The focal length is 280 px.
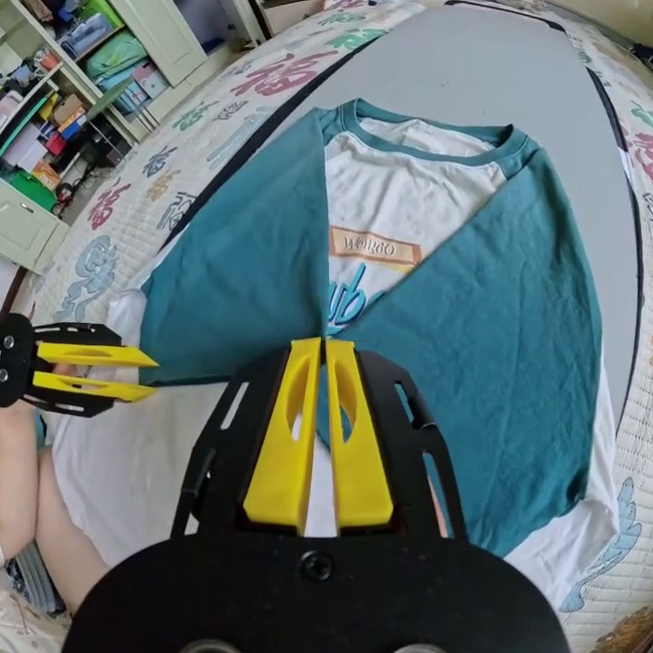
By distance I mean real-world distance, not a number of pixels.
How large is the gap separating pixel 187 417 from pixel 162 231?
1.507 feet

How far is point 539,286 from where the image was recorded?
320mm

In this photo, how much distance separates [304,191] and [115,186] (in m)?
0.833

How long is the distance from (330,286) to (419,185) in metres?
0.232

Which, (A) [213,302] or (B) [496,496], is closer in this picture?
(B) [496,496]

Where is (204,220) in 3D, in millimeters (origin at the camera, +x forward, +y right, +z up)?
(504, -236, 211)

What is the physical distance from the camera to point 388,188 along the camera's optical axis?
0.435 meters

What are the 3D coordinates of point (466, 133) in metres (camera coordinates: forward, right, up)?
(0.438, 0.270, 0.372)

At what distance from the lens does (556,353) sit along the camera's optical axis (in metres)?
0.286

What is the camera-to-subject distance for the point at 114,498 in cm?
36.9

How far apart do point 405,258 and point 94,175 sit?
4.427 m

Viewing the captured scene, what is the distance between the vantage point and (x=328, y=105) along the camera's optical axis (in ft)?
1.908

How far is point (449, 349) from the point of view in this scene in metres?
0.327

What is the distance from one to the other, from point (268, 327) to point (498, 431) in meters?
0.327

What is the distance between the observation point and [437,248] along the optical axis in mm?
380

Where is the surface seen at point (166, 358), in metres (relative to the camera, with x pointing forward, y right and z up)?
(0.428, -0.271, -0.051)

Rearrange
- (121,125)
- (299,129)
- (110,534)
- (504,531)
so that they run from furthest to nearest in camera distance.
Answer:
(121,125), (299,129), (110,534), (504,531)

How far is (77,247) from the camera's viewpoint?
0.717 meters

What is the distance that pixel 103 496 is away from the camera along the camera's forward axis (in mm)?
377

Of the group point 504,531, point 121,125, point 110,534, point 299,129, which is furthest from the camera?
point 121,125

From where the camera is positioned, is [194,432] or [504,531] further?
[194,432]

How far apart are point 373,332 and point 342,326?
43 mm

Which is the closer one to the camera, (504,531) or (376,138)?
(504,531)
